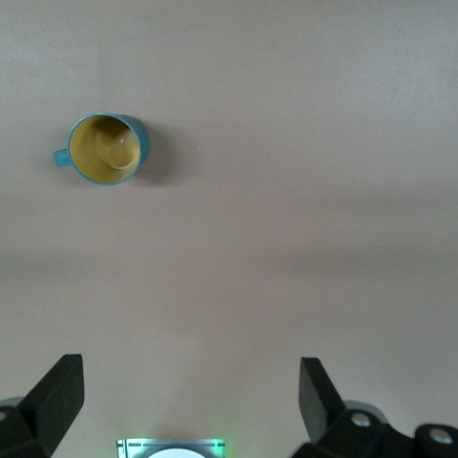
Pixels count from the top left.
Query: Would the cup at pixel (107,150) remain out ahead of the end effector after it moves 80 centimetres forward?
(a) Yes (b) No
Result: (b) No
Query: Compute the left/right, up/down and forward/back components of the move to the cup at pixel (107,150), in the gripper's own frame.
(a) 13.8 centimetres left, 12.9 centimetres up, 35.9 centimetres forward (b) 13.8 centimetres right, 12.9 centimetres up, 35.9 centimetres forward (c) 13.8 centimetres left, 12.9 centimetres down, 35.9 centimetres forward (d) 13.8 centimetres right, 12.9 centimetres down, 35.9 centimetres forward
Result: (a) 13.8 centimetres left, 12.9 centimetres up, 35.9 centimetres forward
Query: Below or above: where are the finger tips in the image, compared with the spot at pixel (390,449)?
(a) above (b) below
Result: (a) above
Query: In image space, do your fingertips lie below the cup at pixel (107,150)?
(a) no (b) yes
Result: (b) yes
